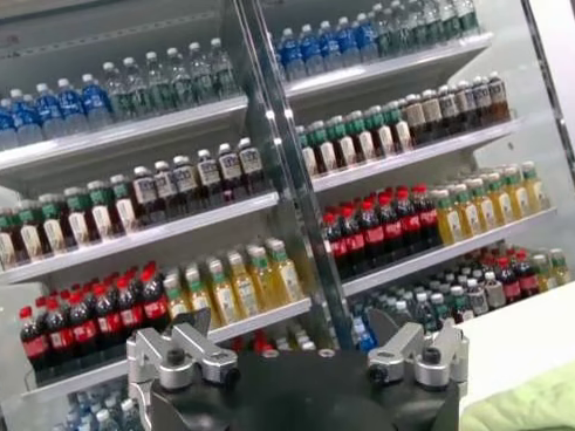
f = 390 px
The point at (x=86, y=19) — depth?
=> 1.13 m.
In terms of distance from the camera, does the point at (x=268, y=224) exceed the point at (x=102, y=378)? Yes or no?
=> Yes.
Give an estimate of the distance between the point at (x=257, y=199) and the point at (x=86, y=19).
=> 0.75 m.
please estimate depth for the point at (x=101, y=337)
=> 1.12 m.
